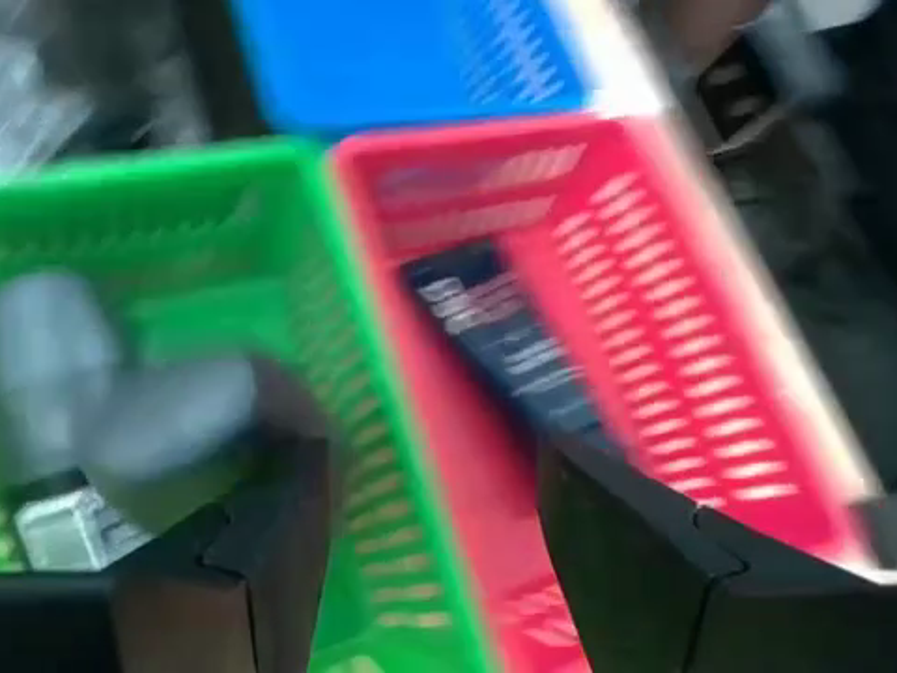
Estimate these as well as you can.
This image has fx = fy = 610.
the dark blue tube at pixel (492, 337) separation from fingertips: 10 cm
